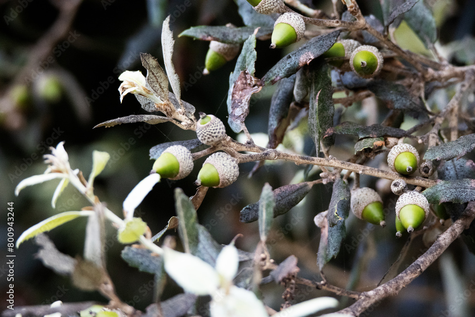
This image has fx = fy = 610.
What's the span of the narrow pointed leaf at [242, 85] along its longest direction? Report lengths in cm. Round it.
4 centimeters

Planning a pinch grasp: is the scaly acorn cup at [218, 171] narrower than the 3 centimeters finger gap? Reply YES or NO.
YES

